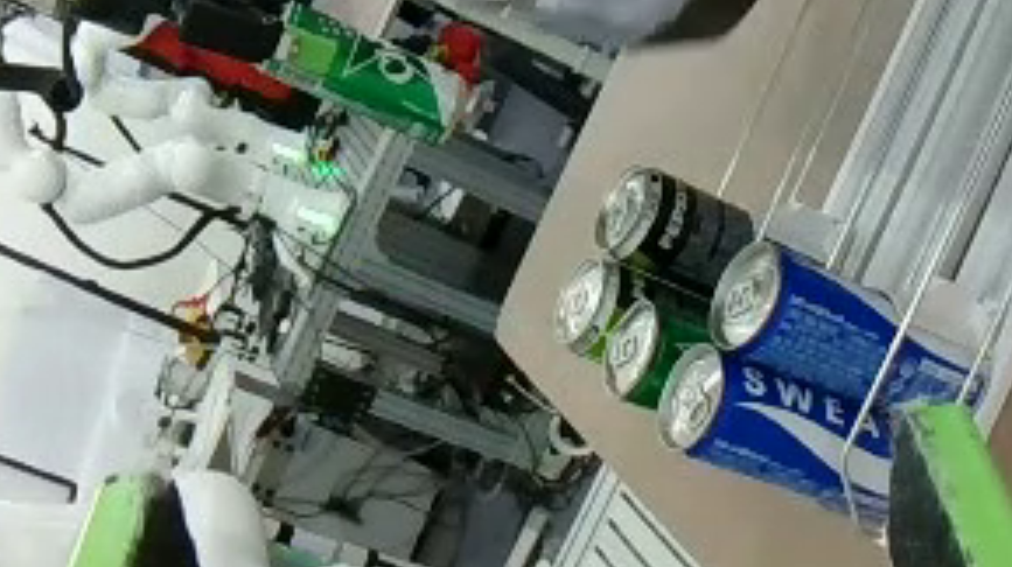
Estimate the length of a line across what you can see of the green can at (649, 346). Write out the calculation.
True span ≈ 5.5 cm
Edges: (613, 393), (680, 308)
Apparent span = √((680 - 613)² + (393 - 308)²) = 108 px
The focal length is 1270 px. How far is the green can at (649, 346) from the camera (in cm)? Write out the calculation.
Distance = focal length × true span / apparent span = 1270 × 5.5 / 108 = 64.7 cm
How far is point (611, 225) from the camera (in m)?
0.714
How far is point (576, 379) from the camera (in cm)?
101.3
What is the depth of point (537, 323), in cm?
115.0
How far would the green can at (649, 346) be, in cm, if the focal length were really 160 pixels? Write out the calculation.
Distance = focal length × true span / apparent span = 160 × 5.5 / 108 = 8.1 cm
